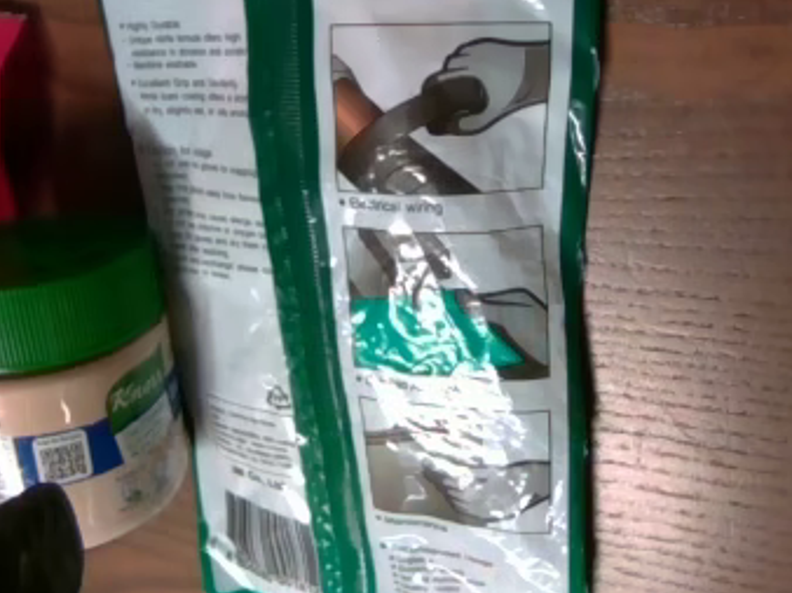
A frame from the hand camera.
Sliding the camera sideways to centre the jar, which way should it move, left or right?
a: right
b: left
b
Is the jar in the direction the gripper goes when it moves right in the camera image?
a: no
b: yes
a
